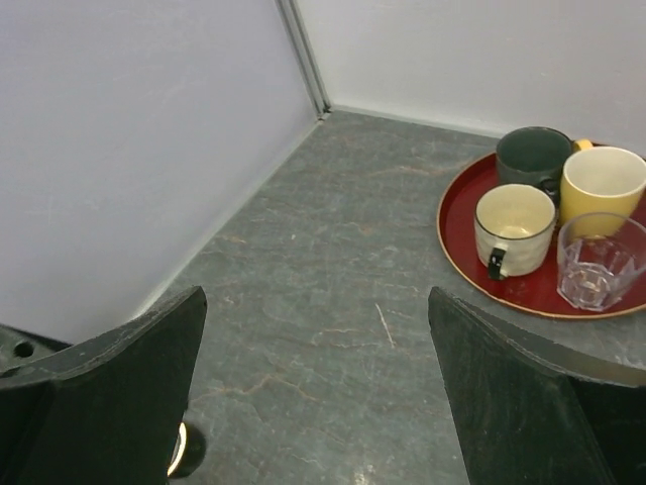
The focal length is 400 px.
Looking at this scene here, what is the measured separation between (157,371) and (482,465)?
8.9 cm

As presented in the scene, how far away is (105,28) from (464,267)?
60.5 centimetres

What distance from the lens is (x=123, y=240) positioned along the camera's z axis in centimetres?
68.4

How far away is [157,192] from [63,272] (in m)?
0.199

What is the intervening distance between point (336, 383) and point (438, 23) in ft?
1.849

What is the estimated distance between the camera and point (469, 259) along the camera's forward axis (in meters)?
0.539

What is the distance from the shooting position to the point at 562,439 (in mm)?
68

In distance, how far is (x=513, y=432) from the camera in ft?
0.281

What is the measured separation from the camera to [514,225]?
50.5cm

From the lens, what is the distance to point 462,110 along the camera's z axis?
2.342 feet

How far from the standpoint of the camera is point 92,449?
0.076 metres

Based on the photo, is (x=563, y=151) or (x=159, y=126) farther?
(x=159, y=126)

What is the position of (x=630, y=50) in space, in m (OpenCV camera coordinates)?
(0.392, -0.244, 0.495)

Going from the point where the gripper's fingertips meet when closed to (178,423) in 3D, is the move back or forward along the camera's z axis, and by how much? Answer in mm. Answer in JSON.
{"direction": "back", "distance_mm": 28}

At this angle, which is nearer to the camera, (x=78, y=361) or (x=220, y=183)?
(x=78, y=361)

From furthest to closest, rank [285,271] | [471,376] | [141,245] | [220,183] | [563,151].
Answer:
[220,183] → [141,245] → [285,271] → [563,151] → [471,376]

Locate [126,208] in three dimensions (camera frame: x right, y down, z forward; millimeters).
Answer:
(-331, -59, 667)

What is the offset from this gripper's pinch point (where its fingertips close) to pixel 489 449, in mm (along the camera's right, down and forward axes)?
(44, 31, -51)

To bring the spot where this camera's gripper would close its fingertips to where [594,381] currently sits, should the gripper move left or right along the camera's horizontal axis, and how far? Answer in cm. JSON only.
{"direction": "right", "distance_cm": 4.6}

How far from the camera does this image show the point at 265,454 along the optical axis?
466 millimetres

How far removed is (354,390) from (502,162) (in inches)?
13.78

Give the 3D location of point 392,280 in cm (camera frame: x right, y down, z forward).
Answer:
(10.1, 5.3, 56.1)

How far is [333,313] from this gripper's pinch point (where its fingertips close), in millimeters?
415

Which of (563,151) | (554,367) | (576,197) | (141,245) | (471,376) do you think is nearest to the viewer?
(554,367)

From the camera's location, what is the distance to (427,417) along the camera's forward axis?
1.437ft

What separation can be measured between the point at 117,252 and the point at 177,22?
1.289 feet

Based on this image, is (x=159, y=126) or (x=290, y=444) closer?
(x=290, y=444)
